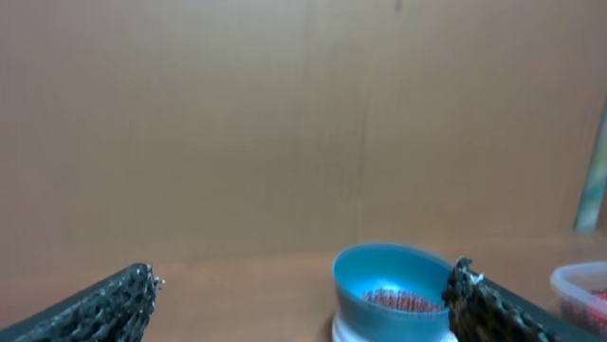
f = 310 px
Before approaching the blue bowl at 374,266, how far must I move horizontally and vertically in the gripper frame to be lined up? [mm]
In the gripper's own frame, pointing the fingers straight at the blue bowl at 374,266 calls for a shift of 106 mm to the right and 265 mm down.

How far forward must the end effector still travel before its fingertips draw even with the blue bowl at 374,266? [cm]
The gripper's remaining advance to be level with the blue bowl at 374,266 is 29 cm.

